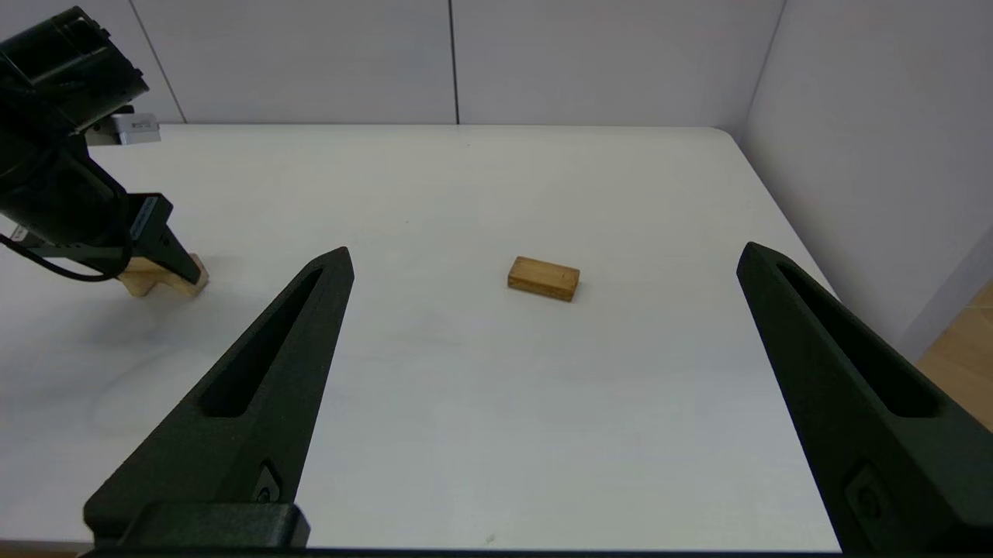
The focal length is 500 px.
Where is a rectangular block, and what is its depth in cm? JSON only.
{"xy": [543, 277], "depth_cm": 42.7}
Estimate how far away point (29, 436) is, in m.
0.334
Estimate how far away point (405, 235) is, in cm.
50.1
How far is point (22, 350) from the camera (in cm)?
39.1
